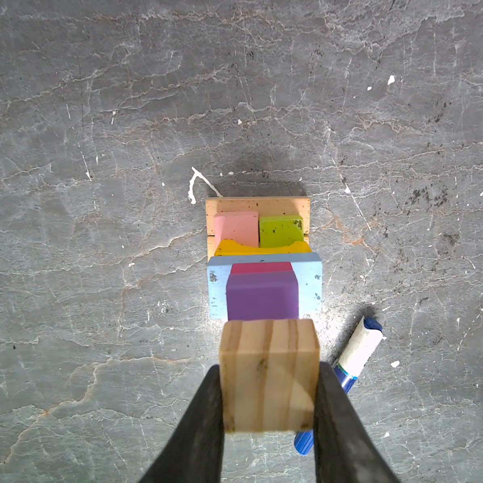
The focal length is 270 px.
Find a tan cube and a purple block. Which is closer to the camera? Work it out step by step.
Tan cube: at (269, 351), depth ≈ 7.9 cm
Purple block: at (261, 296), depth ≈ 11.1 cm
Comparison: 7.9 < 11.1
Closer to the camera: tan cube
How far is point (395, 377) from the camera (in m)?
0.24
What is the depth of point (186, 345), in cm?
22.9
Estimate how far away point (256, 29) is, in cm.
18.3
